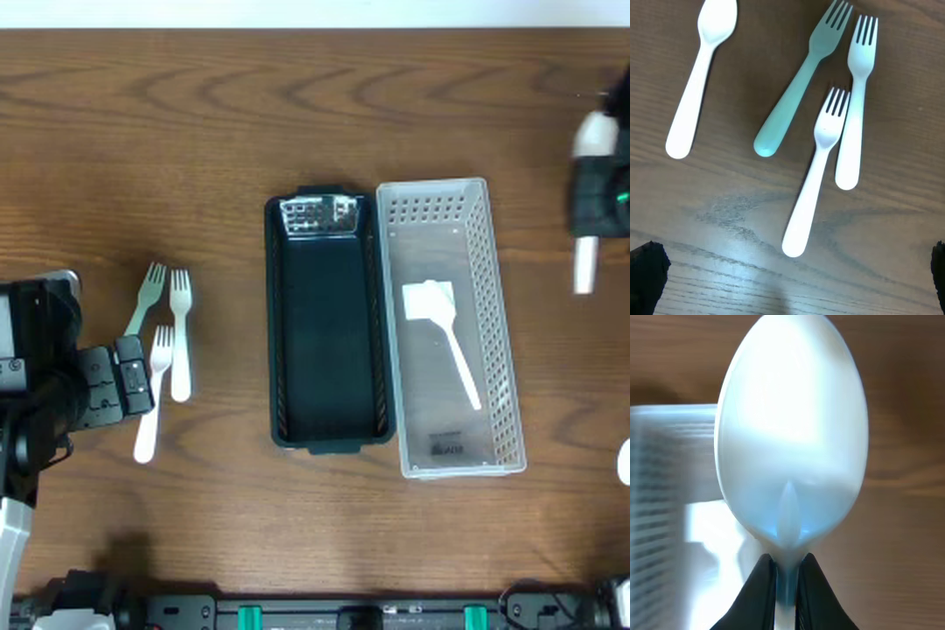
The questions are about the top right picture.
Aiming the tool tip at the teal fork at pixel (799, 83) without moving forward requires 0.3 cm to the right and 1.8 cm up.
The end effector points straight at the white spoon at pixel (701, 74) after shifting 8.7 cm to the left and 2.7 cm up.
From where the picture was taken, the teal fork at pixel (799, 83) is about 26.6 cm away.
